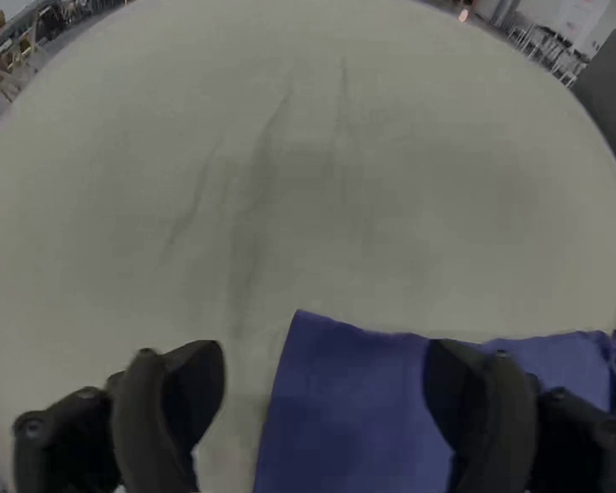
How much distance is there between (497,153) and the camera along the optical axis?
21.2cm

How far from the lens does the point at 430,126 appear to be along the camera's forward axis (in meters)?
0.218

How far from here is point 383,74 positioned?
230 millimetres

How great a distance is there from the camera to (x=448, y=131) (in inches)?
8.53

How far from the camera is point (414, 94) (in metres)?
0.225

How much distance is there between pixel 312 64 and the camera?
0.739 ft

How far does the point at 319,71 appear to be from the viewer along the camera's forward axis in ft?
0.733

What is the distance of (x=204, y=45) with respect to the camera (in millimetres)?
232

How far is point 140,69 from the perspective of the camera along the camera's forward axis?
22.5cm
